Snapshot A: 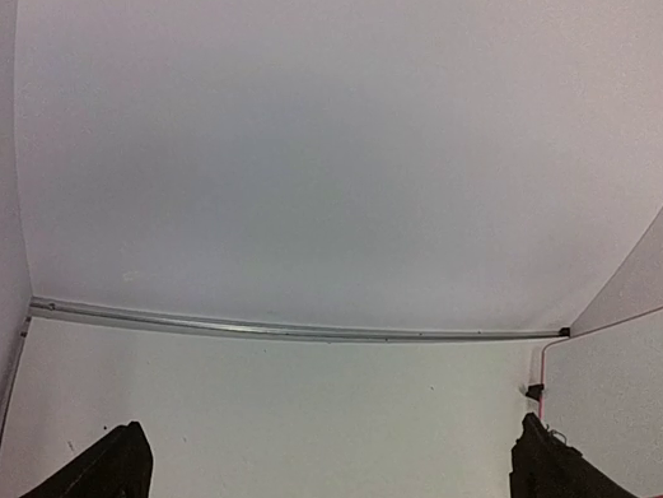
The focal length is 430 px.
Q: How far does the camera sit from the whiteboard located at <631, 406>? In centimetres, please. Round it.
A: 55cm
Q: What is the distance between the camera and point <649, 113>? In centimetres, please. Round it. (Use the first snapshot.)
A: 57cm
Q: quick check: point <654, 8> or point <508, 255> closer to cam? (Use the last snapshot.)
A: Point <654, 8>
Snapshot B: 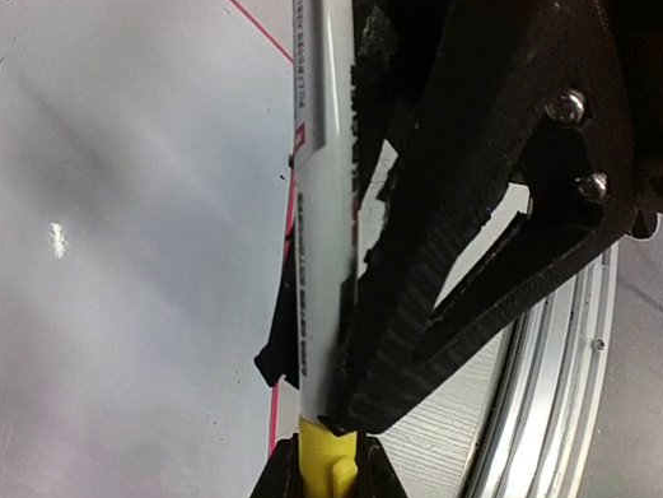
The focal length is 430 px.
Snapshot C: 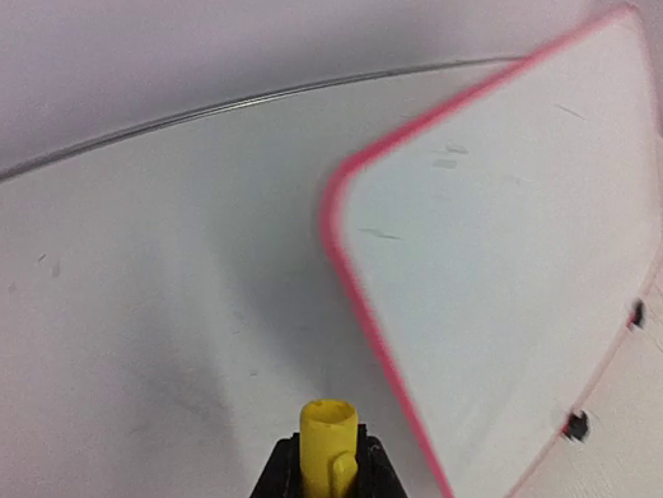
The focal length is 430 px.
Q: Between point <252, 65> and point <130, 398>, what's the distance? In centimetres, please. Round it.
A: 46cm
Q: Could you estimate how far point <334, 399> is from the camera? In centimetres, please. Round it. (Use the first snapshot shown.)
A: 62cm
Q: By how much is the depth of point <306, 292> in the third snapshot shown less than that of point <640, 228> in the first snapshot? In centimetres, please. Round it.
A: 35cm
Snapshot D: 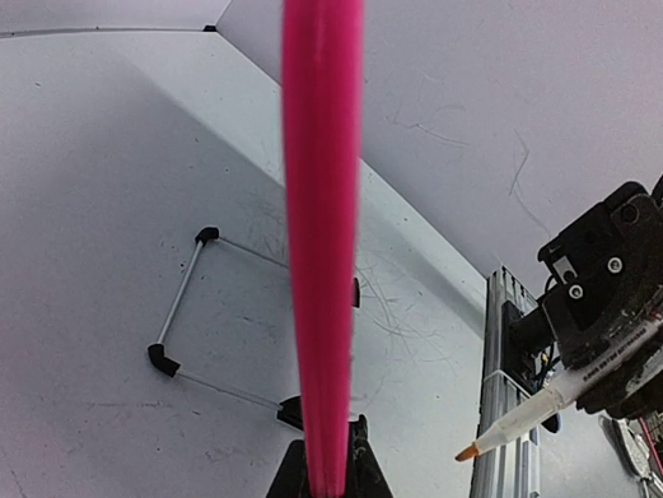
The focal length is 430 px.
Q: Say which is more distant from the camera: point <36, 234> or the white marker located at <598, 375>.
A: Point <36, 234>
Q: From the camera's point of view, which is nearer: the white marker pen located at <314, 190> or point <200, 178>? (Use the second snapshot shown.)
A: The white marker pen located at <314, 190>
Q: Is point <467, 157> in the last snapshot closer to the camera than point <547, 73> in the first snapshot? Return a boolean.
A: False
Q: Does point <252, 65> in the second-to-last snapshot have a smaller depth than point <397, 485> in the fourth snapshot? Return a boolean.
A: False
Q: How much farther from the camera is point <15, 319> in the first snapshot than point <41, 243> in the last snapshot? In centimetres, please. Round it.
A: 25cm
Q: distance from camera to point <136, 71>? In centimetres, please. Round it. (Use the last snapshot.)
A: 49cm
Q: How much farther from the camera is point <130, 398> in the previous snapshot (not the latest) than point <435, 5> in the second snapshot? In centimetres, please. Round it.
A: 27cm
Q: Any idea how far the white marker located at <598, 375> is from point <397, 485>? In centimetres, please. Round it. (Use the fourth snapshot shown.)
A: 27cm
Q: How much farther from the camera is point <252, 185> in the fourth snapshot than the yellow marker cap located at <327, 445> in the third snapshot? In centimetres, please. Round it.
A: 42cm
